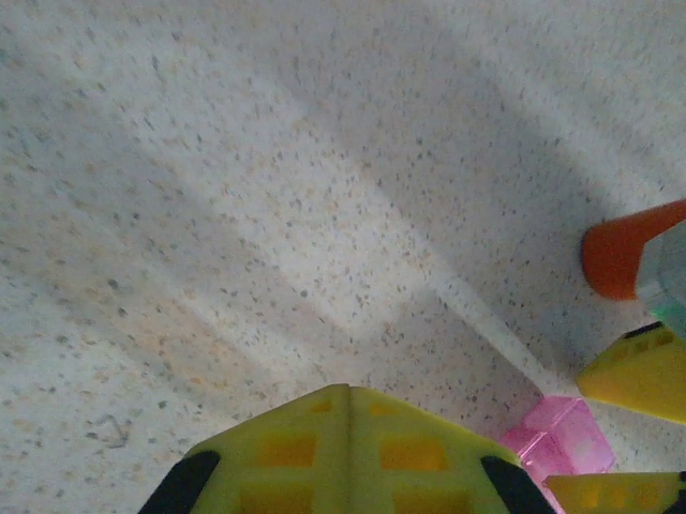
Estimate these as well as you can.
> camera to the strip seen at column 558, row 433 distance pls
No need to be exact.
around 8 inches
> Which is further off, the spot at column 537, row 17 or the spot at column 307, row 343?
the spot at column 537, row 17
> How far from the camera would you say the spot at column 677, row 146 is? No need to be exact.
around 13 inches
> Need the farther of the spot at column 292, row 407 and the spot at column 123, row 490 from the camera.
the spot at column 123, row 490
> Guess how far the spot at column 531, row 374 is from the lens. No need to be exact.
around 9 inches
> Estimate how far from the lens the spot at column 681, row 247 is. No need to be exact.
around 6 inches
